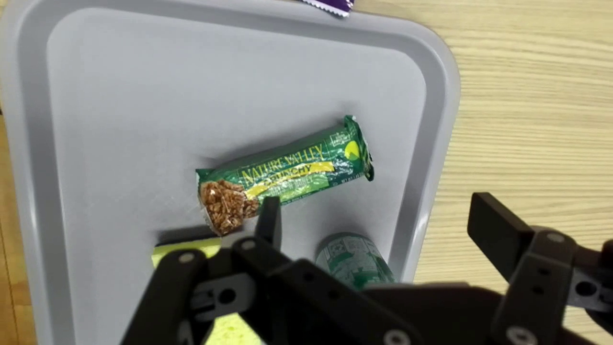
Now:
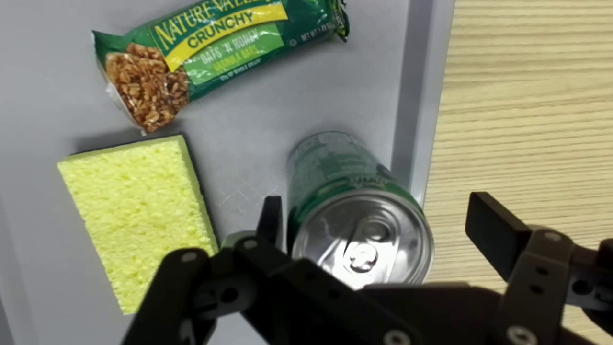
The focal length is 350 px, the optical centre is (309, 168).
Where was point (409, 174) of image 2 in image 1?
[404, 261]
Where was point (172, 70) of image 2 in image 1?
[249, 198]
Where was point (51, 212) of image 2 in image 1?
[130, 283]
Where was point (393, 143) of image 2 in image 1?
[394, 241]
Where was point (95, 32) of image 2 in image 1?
[197, 171]
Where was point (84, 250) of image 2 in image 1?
hidden
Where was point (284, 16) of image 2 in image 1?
[332, 169]
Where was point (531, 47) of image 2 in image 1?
[494, 181]
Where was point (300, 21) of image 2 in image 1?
[342, 172]
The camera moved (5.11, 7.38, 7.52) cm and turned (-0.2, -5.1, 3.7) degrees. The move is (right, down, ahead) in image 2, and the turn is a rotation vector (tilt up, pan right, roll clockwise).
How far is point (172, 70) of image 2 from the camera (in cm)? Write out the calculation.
Match in image 1: (249, 198)
Lens distortion: small
Without the rotation = (249, 198) rotated by (0.2, 5.1, -3.7) degrees = (283, 199)
Parallax in y = 199 - 70 = 129 px
Pixels from centre = 199 - 168 = 31 px
Depth = (focal length * move down - pixels from centre * move ahead) / parallax = (350 * 7.38 - 31 * 7.52) / 129 = (2583 - 233.12) / 129 = 2349.88 / 129 = 18.2 cm
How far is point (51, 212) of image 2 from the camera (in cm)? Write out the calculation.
Match in image 1: (130, 283)
Lens distortion: small
Without the rotation = (130, 283) rotated by (0.2, 5.1, -3.7) degrees = (175, 287)
Parallax in x = 175 - 51 = 124 px
Pixels from centre = 175 - 309 = -134 px
Depth = (focal length * move right - pixels from centre * move ahead) / parallax = (350 * 5.11 - (-134) * 7.52) / 124 = (1788.5 - (-1007.68)) / 124 = 2796.18 / 124 = 22.5 cm
